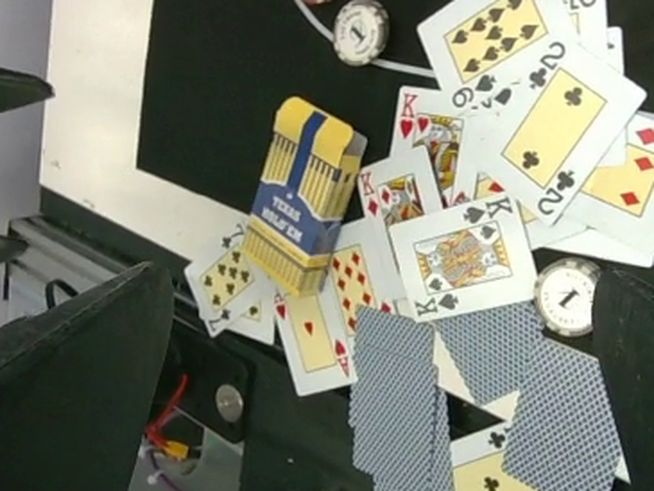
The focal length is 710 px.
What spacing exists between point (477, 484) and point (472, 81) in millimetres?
241

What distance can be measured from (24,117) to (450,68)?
53.3cm

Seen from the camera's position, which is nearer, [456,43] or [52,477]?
[52,477]

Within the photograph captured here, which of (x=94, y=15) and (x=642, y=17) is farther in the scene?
(x=94, y=15)

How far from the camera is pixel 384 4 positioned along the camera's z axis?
43.4 cm

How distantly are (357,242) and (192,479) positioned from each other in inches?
11.17

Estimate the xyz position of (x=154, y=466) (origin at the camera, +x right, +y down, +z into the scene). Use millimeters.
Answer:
(-149, 193, 651)

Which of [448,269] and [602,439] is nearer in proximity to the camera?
[602,439]

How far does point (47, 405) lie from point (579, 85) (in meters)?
0.323

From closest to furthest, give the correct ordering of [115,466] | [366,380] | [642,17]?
1. [115,466]
2. [642,17]
3. [366,380]

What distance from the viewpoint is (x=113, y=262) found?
67.4 centimetres

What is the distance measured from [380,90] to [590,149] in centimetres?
14.5

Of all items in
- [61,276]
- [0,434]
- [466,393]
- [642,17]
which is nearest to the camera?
[0,434]

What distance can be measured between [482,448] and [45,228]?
52.9 centimetres

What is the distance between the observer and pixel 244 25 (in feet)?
1.710

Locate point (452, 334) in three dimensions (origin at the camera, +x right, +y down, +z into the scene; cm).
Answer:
(7.7, 5.4, 43.0)

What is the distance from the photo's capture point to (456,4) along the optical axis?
1.310 feet

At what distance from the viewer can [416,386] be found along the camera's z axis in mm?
452

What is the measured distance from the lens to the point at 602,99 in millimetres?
347

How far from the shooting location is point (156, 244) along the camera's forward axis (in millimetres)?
625

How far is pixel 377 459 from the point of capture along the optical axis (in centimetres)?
48.2

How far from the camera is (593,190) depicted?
35.6 cm

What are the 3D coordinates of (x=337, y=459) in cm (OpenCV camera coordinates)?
(0.9, 14.9, 50.7)
